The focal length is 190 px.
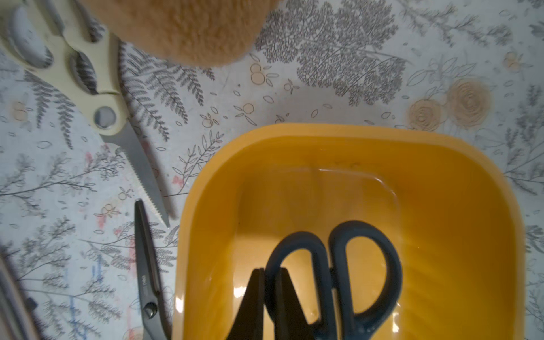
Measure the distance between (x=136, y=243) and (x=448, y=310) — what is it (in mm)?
205

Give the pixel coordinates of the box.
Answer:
(212, 191)

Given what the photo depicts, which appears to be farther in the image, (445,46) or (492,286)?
(445,46)

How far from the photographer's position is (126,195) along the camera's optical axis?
0.148 meters

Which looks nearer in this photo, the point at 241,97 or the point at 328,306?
the point at 328,306

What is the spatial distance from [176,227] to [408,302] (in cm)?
17.8

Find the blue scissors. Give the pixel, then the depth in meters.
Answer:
(334,264), 0.091 meters

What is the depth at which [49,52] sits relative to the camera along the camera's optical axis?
14.8 cm

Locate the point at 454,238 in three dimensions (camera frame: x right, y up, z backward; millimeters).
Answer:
(100, -35, -103)

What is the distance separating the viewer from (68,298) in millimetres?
144

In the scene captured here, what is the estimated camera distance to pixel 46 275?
0.470 feet

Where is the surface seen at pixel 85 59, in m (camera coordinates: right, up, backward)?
(-0.141, 0.080, -0.147)

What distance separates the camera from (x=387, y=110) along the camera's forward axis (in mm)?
158

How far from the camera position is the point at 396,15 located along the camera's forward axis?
159 mm

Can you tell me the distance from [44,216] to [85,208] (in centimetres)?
3.0

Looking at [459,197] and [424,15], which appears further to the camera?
[424,15]

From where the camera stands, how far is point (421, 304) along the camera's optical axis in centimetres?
12.4

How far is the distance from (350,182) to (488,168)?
0.242ft

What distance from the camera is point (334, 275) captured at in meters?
0.091
